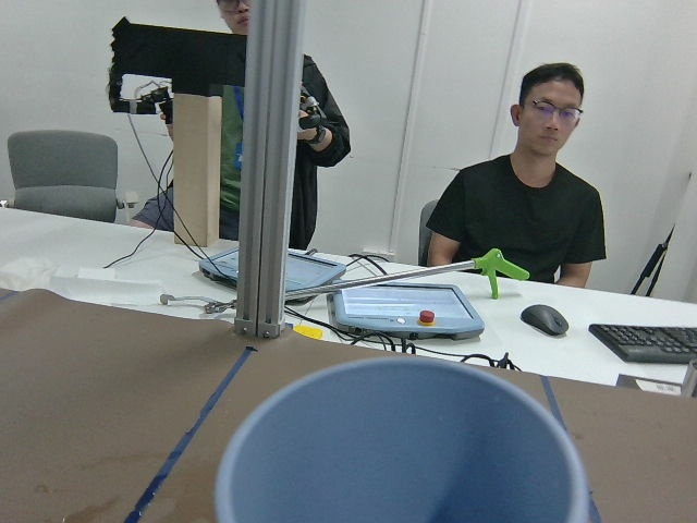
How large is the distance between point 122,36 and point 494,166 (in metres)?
1.097

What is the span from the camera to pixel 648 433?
58.9cm

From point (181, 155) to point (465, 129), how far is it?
156.4cm

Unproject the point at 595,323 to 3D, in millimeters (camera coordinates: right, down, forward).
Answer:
(555, 143, 1139)

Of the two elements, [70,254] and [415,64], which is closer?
[70,254]

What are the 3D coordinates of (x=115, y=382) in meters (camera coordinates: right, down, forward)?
(-0.269, 0.142, 0.579)

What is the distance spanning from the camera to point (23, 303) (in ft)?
2.434

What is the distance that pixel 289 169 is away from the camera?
636 millimetres

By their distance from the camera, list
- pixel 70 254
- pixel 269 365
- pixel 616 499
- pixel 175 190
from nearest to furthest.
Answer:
pixel 616 499 → pixel 269 365 → pixel 70 254 → pixel 175 190

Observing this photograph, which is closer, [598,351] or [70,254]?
[598,351]

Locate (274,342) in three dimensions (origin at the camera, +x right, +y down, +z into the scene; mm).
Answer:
(-104, 115, 701)

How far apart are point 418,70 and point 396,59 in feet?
0.382

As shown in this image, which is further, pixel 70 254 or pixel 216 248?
pixel 216 248

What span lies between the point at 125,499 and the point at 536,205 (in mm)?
1366

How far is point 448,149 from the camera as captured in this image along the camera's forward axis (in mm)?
2496

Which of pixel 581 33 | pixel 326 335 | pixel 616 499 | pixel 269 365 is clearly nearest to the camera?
pixel 616 499

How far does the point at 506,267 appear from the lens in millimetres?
1209

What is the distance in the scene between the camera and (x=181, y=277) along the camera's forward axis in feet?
3.838

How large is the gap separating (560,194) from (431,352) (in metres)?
0.833

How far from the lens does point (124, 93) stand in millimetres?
1456

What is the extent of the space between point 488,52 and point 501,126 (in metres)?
0.345

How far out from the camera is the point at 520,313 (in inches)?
45.34

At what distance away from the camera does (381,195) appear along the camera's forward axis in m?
2.595
